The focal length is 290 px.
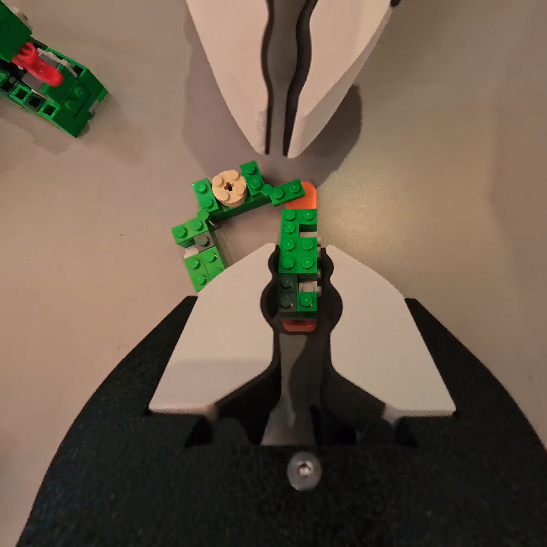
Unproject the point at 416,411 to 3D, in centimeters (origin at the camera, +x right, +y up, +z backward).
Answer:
(3.1, -3.0, -6.1)

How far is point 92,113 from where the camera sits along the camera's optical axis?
0.168 meters

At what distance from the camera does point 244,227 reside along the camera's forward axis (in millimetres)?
152

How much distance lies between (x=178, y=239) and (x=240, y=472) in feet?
0.356

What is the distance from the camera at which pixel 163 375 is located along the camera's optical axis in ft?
0.239

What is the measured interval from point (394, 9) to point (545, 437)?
23.5cm

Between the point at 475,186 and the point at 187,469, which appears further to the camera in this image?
the point at 475,186

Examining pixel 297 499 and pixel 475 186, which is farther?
pixel 475 186

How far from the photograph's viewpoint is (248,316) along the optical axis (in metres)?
0.088

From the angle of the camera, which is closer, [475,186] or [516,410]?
[516,410]

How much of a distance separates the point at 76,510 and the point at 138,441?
0.039ft

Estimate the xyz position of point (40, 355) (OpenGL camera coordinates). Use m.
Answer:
(-0.113, -0.040, -0.155)

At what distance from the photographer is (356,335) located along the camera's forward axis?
80mm

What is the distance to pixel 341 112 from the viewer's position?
0.503 feet

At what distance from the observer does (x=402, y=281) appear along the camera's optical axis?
14.0 cm

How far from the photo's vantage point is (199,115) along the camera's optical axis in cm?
16.2

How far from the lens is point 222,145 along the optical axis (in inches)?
6.24

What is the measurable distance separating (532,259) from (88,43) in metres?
0.267

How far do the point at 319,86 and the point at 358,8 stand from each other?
2.3 centimetres

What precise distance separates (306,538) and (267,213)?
0.129 metres

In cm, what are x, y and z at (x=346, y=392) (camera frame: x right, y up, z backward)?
(1.8, -2.8, -6.8)
